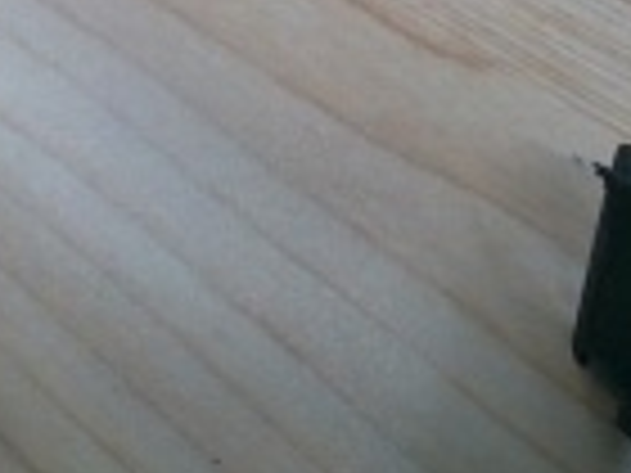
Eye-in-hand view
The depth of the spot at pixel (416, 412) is 125 mm.
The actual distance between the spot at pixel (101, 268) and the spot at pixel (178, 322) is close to 12 mm.
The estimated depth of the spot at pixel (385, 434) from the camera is 123 mm.
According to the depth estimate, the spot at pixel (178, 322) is 122 mm from the camera.
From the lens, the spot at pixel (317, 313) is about 126 mm away.
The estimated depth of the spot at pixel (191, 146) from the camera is 131 mm.
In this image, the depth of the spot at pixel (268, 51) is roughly 139 mm.
